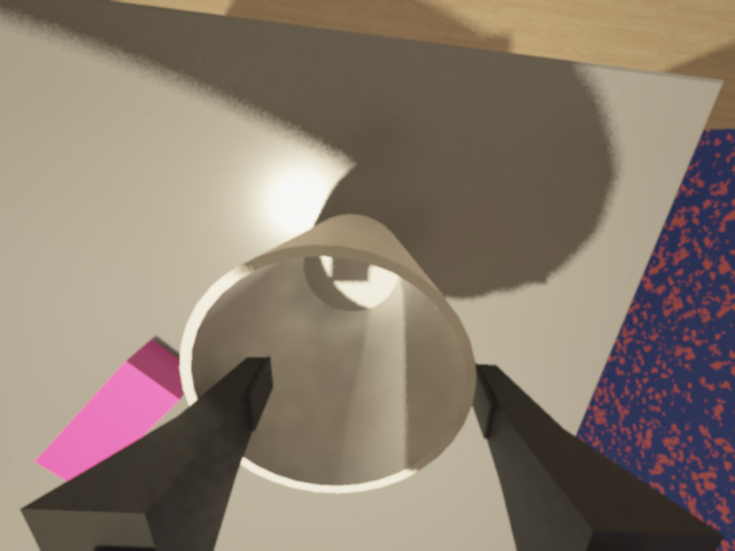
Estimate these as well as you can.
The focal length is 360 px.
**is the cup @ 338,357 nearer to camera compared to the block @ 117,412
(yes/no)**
Yes.

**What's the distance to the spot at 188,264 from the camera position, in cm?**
20.5

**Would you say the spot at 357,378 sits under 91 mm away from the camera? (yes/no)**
No.

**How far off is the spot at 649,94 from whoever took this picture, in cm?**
16.9

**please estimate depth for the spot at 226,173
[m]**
0.186

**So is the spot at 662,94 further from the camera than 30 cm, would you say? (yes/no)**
No.

